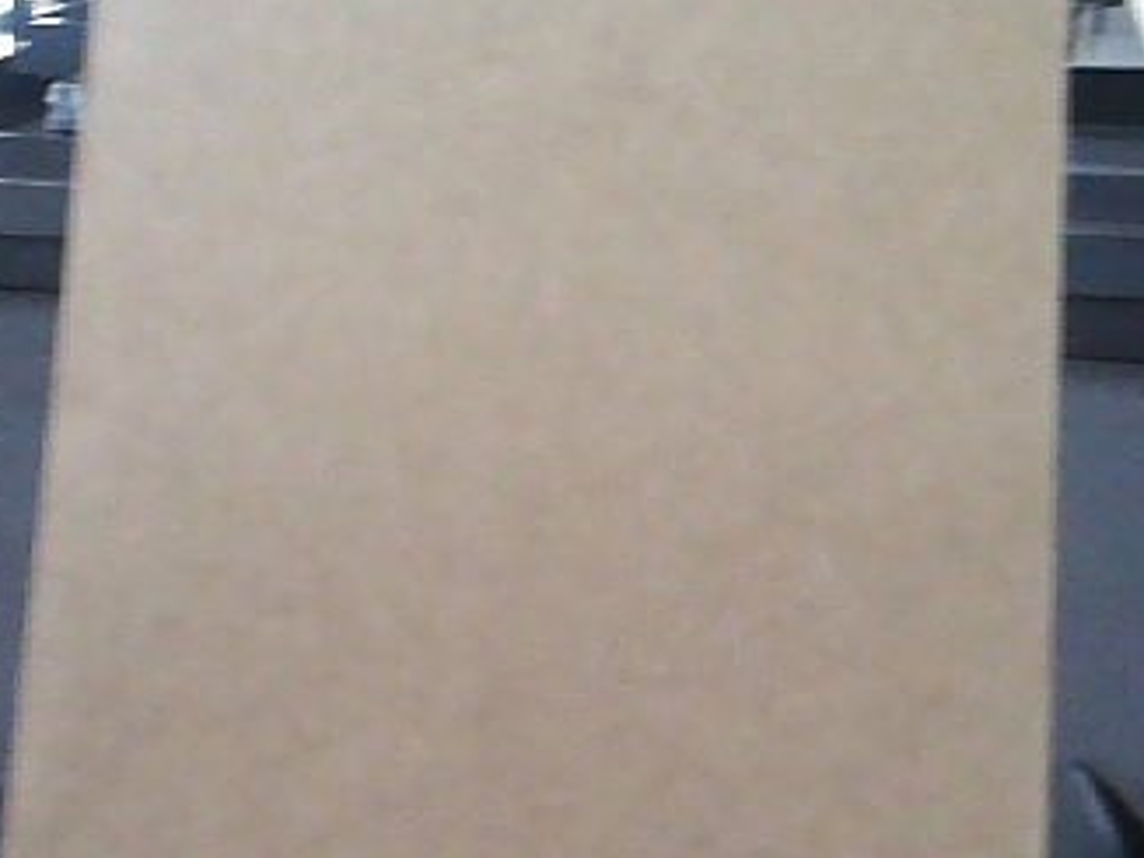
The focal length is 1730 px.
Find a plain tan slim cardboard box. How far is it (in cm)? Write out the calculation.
Location: (537, 506)
Opposite edges: (48, 456), (1055, 483)
Apparent size = √((1055 - 48)² + (483 - 456)²) = 1007 px
Real size ≈ 5.2 cm
Distance = focal length · real size / apparent size = 1730 · 5.2 / 1007 = 8.9 cm
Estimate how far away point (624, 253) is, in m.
0.091
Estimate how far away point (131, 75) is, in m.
0.093
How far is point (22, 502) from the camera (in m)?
0.865
